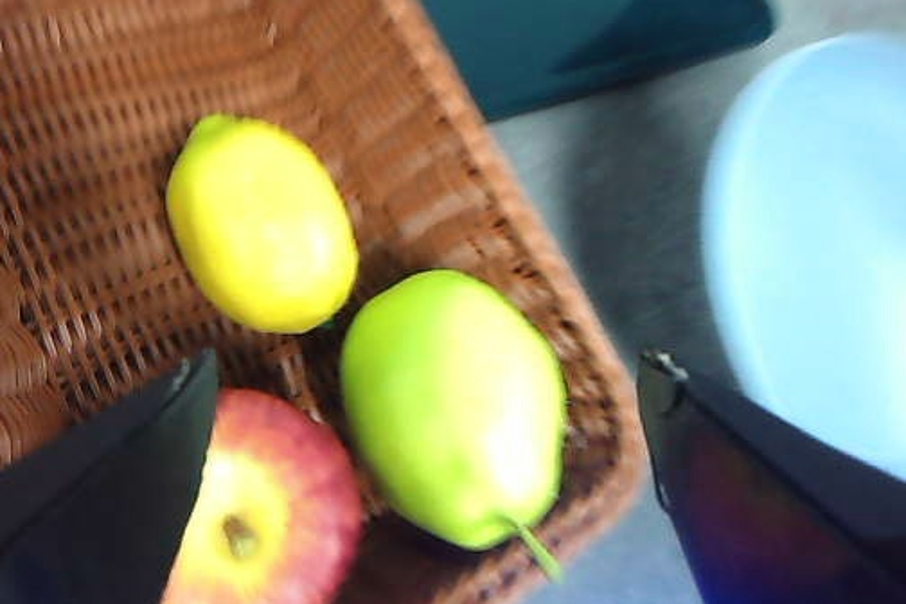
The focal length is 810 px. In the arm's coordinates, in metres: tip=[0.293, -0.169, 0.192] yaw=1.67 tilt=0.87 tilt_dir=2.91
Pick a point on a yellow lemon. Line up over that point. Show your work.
Yellow lemon: pixel (259, 223)
Spot straight below the gripper: (297, 468)
Offset right in the image: about -0.015 m
Offset up in the image: about 0.074 m
Image right, in the arm's axes = (cos(yaw), sin(yaw)) = (cos(1.67), sin(1.67)) = (-0.099, 0.995)
Image up, in the arm's axes = (-sin(yaw), cos(yaw)) = (-0.995, -0.099)
Move = offset right * image right + offset up * image up = -0.015 * (-0.099, 0.995) + 0.074 * (-0.995, -0.099) = (-0.072, -0.022) m
Goal = tip + move = (0.293, -0.169) + (-0.072, -0.022) = (0.221, -0.191) m
Distance to move = sqrt((-0.072)^2 + (-0.022)^2) = 0.075 m
Lined up before the move (within 0.02 m)? 0.075 >= 0.02, so no
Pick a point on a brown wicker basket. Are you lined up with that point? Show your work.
Brown wicker basket: pixel (6, 31)
Spot straight below the gripper: (297, 468)
Offset right in the image: about -0.106 m
Offset up in the image: about 0.158 m
Image right, in the arm's axes = (cos(yaw), sin(yaw)) = (cos(1.67), sin(1.67)) = (-0.099, 0.995)
Image up, in the arm's axes = (-sin(yaw), cos(yaw)) = (-0.995, -0.099)
Move = offset right * image right + offset up * image up = -0.106 * (-0.099, 0.995) + 0.158 * (-0.995, -0.099) = (-0.147, -0.121) m
Goal = tip + move = (0.293, -0.169) + (-0.147, -0.121) = (0.146, -0.290) m
Distance to move = sqrt((-0.147)^2 + (-0.121)^2) = 0.190 m
Lined up (within 0.02 m)? 0.190 >= 0.02, so no
